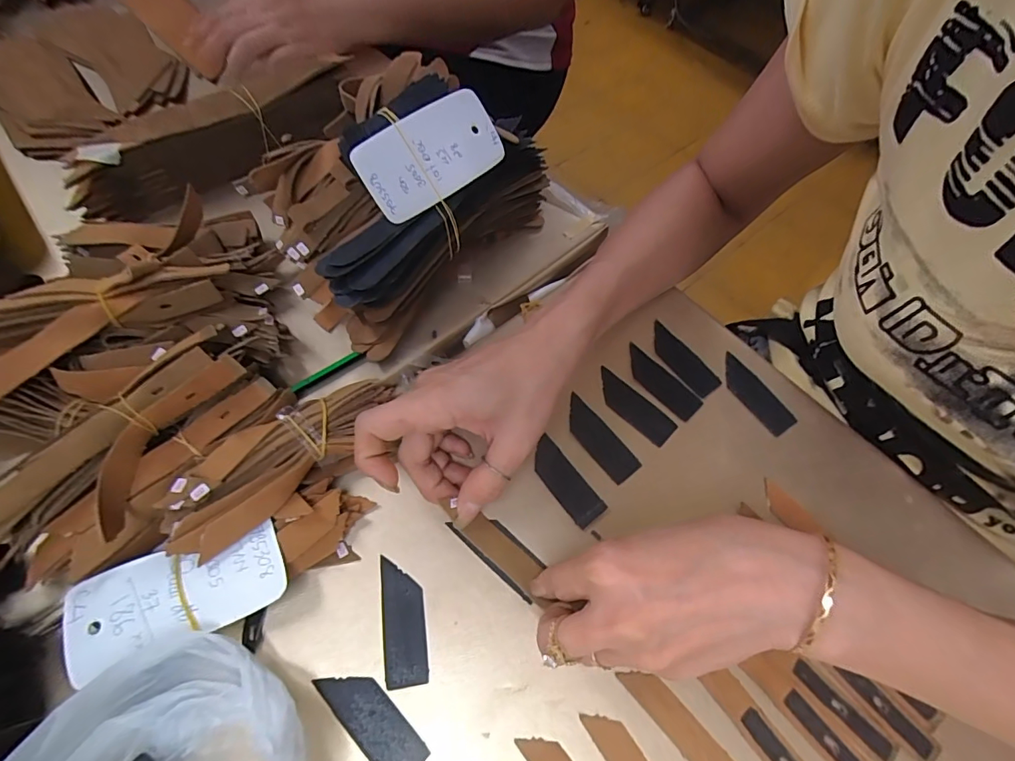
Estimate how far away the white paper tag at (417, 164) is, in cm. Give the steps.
Endpoints: (368, 193), (489, 115)
Real size ≈ 9.6 cm
Apparent size = √((489 - 368)² + (193 - 115)²) = 144 px
Focal length ≈ 470 px
Distance from the camera = focal length × real size / apparent size = 470 × 9.6 / 144 = 31.3 cm
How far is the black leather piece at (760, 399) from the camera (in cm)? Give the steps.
Endpoints: (726, 355), (793, 425)
Real size ≈ 7.0 cm
Apparent size = √((793 - 726)² + (425 - 355)²) = 97 px
Distance from the camera = focal length × real size / apparent size = 470 × 7.0 / 97 = 33.9 cm
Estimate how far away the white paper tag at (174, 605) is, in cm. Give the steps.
Endpoints: (62, 644), (281, 550)
Real size ≈ 12.3 cm
Apparent size = √((281 - 62)² + (644 - 550)²) = 238 px
Distance from the camera = focal length × real size / apparent size = 470 × 12.3 / 238 = 24.3 cm
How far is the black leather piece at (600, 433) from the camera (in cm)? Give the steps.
Endpoints: (570, 395), (638, 469)
Real size ≈ 6.7 cm
Apparent size = √((638 - 570)² + (469 - 395)²) = 100 px
Distance from the camera = focal length × real size / apparent size = 470 × 6.7 / 100 = 31.5 cm
